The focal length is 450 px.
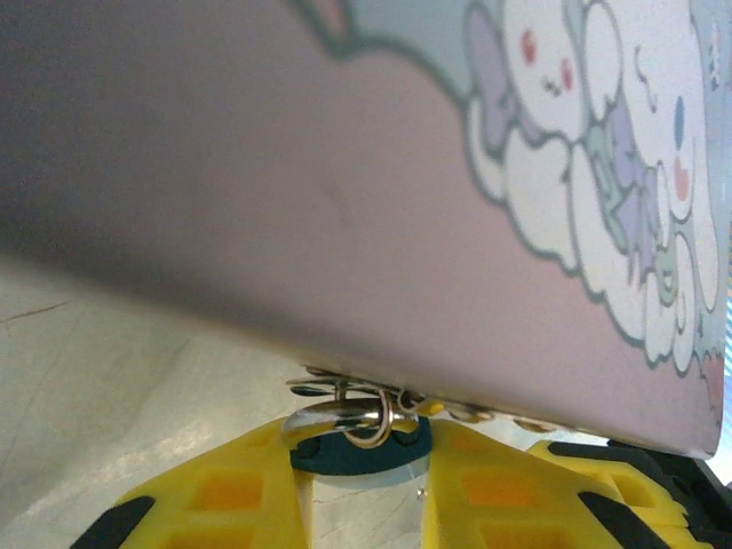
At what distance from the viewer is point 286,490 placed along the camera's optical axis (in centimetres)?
6.4

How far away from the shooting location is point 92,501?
95 mm

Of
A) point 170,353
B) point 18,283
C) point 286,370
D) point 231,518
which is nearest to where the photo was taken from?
point 231,518

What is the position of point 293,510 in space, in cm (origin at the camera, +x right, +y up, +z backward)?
(-0.9, -3.1, -6.0)

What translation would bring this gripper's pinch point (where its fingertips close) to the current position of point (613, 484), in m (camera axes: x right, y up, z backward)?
(0.075, -0.027, -0.040)

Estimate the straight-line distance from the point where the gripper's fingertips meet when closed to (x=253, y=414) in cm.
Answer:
4.5

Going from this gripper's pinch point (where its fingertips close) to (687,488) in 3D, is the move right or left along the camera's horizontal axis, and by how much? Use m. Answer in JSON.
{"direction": "right", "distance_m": 0.107}

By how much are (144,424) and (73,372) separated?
0.02 meters

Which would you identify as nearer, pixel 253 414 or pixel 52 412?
pixel 52 412

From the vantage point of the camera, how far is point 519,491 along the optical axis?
0.220ft

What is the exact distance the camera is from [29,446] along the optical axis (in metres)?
0.09

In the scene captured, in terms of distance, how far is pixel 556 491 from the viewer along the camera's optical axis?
2.47 inches

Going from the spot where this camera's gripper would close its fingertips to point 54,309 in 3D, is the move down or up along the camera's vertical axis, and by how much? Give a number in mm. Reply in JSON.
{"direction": "up", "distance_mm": 29}

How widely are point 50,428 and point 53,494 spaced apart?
0.046ft

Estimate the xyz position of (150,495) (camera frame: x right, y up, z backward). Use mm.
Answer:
(-30, -31, -63)

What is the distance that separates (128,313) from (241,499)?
5.0 centimetres

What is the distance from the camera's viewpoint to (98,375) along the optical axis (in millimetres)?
94

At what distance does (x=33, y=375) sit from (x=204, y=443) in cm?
4.4

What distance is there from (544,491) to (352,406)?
32mm

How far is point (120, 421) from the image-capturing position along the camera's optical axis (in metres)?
0.10

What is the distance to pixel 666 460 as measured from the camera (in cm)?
15.5

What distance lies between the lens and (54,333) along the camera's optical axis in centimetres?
8.7

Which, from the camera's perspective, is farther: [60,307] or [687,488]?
[687,488]

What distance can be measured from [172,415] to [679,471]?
0.16 meters

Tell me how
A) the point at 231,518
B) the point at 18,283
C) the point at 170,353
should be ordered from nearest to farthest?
the point at 231,518, the point at 18,283, the point at 170,353

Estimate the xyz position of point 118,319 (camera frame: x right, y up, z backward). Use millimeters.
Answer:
(-52, -9, -96)

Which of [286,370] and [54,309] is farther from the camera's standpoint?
[286,370]
